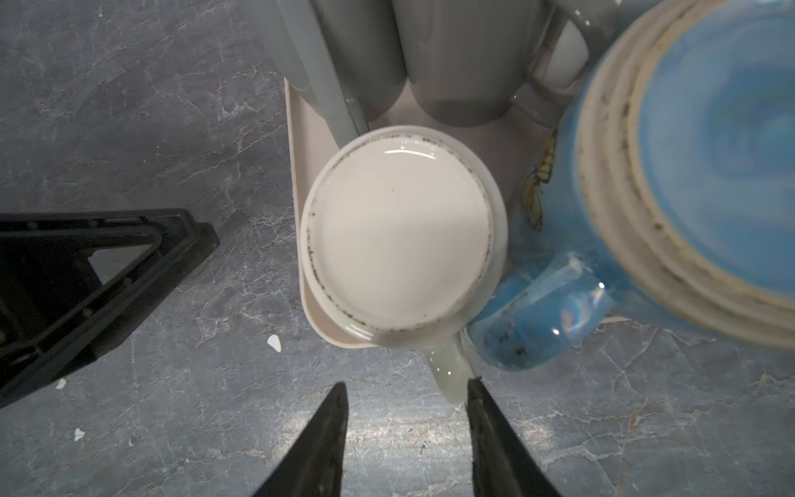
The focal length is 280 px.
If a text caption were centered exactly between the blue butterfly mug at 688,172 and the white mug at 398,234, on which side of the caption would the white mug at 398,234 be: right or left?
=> left
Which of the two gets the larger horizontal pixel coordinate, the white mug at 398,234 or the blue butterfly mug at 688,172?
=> the blue butterfly mug
